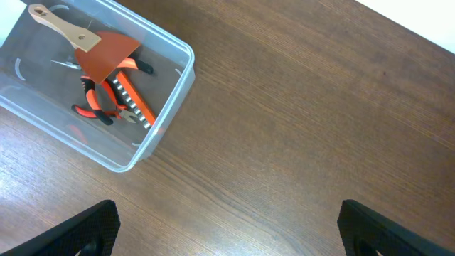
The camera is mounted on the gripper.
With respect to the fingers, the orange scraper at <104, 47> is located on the left.
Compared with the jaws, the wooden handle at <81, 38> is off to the left.
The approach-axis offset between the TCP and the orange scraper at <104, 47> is thirty-two centimetres.
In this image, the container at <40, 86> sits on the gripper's left.
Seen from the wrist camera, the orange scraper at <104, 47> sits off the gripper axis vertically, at four centimetres up.
